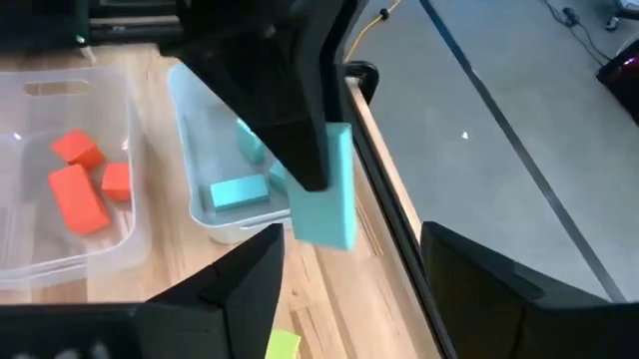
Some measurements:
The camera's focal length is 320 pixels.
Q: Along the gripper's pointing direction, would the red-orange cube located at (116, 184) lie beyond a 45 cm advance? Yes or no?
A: no
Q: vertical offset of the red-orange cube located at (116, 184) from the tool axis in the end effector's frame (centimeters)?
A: It's 6 cm down in the gripper's frame.
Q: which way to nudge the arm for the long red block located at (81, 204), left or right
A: Confirmed: left.
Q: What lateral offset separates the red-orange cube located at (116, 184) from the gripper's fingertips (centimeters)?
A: Should be 22 cm to the left.
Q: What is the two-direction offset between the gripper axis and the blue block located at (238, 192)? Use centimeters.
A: The in-plane displacement from the gripper axis to the blue block located at (238, 192) amounts to 11 cm to the left and 8 cm down.
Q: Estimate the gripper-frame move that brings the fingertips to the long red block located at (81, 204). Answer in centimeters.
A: Go 25 cm to the left, 7 cm down and 18 cm forward.
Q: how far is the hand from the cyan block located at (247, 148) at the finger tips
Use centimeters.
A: Around 30 cm, I'd say.
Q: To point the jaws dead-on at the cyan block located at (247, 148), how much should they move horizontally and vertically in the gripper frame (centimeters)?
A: The alignment correction needed for the cyan block located at (247, 148) in gripper coordinates is 10 cm to the left and 4 cm down.
